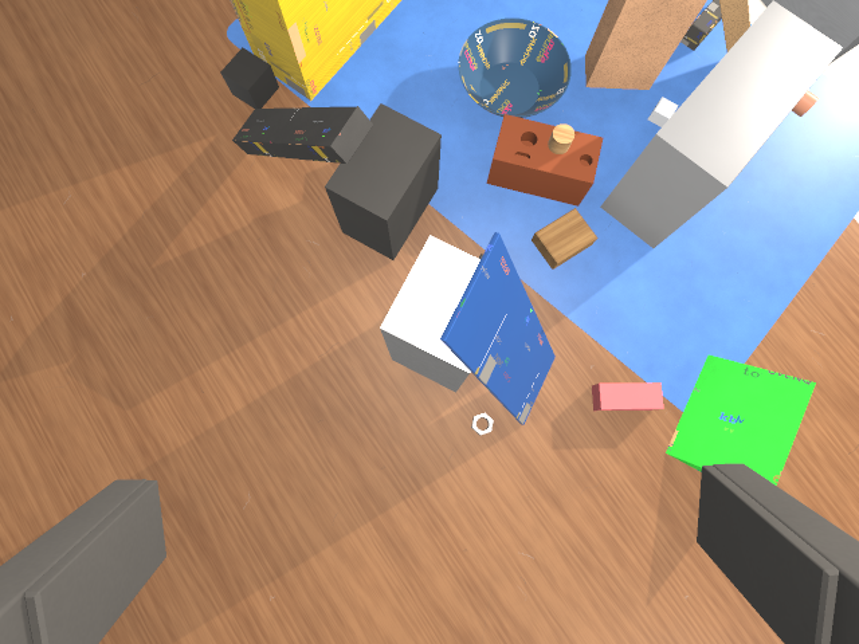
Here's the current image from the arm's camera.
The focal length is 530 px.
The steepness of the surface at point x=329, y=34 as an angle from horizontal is 90°.
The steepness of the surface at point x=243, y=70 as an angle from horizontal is 0°.
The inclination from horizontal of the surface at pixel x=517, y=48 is 52°.
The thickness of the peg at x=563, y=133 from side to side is 2.2 cm.
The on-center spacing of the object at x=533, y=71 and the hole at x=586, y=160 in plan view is 13.5 cm.
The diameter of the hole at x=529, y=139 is 1.7 cm.
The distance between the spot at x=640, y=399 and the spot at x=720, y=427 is 8.0 cm.
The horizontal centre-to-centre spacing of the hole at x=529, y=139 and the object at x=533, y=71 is 9.5 cm.
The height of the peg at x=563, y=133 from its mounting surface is 2.0 cm.
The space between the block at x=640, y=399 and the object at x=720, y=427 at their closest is 2.7 cm.
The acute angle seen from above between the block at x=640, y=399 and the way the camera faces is 86°.
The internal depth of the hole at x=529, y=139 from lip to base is 1.7 cm.
